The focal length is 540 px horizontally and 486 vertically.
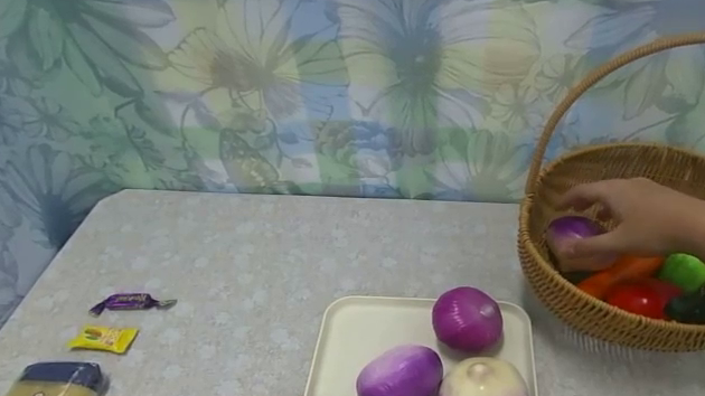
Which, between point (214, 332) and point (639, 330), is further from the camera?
point (214, 332)

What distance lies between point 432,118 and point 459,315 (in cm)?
26.8

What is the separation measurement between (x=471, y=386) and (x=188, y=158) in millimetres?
474

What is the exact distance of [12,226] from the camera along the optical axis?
0.621m

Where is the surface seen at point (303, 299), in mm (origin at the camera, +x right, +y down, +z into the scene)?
(-54, 124, 590)

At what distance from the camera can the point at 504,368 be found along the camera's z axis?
16.76 inches

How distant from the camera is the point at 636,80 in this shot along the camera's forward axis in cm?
54.1

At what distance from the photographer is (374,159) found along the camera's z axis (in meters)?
0.706

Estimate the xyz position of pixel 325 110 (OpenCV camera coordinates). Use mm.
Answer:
(-29, -112, 661)

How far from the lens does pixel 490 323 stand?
48.1cm

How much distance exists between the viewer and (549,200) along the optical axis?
1.868 feet

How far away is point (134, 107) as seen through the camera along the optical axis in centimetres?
67.0

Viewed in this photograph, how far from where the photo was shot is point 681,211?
403 mm

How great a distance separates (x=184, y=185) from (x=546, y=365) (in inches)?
20.71

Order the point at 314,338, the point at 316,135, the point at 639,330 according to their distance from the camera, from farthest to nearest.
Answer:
the point at 316,135, the point at 314,338, the point at 639,330

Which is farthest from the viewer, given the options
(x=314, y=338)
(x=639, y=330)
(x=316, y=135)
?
(x=316, y=135)

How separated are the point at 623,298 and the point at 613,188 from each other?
0.403ft

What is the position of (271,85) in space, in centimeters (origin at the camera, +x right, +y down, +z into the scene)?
(-8.7, -13.6, 64.8)

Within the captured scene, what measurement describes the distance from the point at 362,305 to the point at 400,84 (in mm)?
262

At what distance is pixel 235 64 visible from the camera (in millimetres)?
607

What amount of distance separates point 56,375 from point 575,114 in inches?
23.55

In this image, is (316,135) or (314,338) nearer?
(314,338)
